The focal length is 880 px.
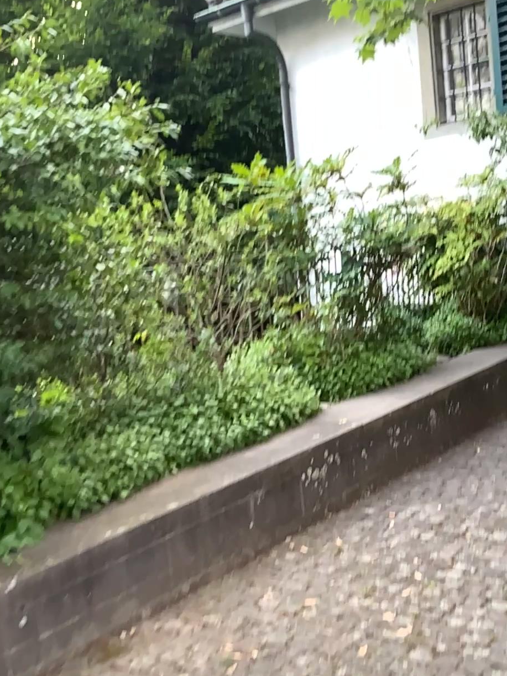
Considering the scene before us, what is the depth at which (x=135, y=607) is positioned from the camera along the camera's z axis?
3560 millimetres

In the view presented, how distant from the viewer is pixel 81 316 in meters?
3.73

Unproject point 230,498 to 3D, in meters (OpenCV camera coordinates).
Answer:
(-0.10, 0.74, 4.09)

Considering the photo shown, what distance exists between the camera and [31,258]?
3.43 m

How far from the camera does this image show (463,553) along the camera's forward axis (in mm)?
3968

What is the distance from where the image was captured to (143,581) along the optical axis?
3592mm

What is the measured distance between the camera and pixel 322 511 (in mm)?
4706

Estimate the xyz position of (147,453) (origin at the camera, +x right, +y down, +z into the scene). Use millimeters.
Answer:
(-496, 545, 4193)

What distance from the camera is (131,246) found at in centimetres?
417

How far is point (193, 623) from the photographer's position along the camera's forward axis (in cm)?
346

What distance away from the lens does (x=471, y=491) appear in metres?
4.82

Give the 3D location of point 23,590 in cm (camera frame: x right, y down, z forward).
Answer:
(-80, 88, 314)
